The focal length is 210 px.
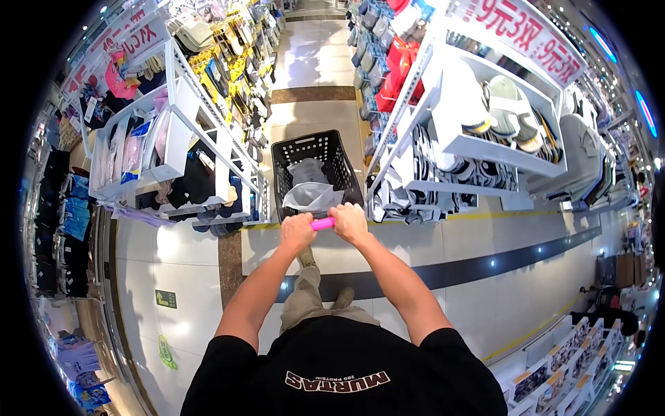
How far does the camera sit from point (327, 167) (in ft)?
5.07

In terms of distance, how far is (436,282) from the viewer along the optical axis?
167.9cm

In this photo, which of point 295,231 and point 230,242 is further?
point 230,242

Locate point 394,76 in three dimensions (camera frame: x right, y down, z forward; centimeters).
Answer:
(20.5, -62.5, 73.9)

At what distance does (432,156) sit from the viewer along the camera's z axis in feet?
2.33

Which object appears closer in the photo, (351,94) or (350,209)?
(350,209)

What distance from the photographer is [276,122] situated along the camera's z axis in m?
1.84

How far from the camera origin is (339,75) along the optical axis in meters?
2.00

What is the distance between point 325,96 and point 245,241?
1.60 meters

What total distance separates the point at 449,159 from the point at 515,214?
2.08m

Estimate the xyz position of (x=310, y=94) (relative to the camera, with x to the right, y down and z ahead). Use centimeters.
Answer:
(-37.3, -131.4, 188.4)

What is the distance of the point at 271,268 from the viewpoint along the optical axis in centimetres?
43.7

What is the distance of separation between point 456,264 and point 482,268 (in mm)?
420

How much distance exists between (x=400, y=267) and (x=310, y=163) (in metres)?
1.12

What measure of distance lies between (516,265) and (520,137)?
2.24 metres

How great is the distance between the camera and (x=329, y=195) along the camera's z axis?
3.345ft

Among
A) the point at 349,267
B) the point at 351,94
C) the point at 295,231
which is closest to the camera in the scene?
the point at 295,231

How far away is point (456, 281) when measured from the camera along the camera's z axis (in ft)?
5.73

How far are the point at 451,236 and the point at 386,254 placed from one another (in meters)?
1.47

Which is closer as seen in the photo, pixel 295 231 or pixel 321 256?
pixel 295 231

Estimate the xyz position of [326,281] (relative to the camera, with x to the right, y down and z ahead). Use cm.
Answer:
(-13.9, 41.3, 144.9)

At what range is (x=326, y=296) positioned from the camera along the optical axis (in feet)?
4.81

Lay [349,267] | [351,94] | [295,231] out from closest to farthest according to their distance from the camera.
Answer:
[295,231], [349,267], [351,94]
